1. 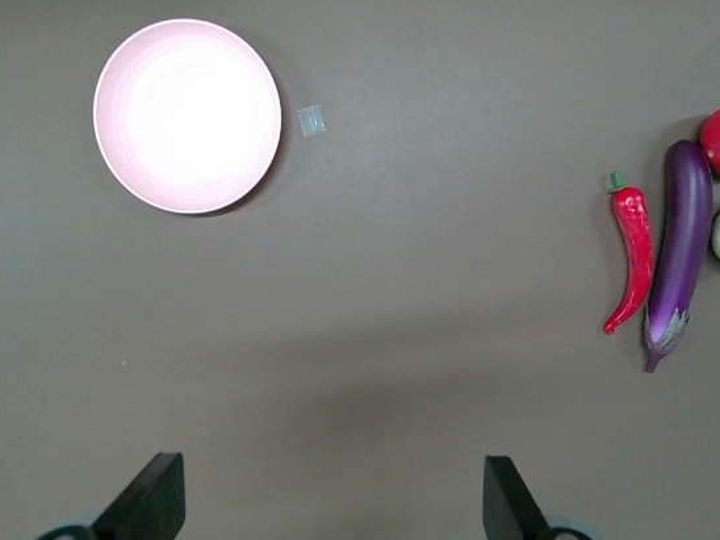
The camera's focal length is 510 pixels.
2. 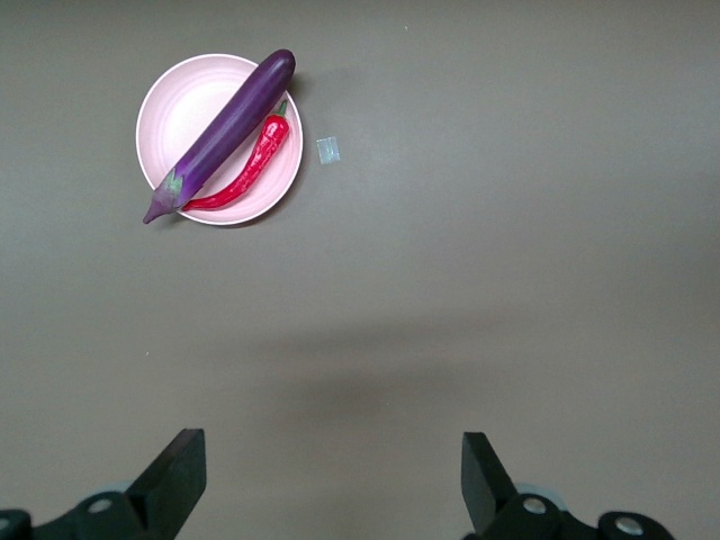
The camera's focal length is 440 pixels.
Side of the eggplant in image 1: right.
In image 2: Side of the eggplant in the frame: left.
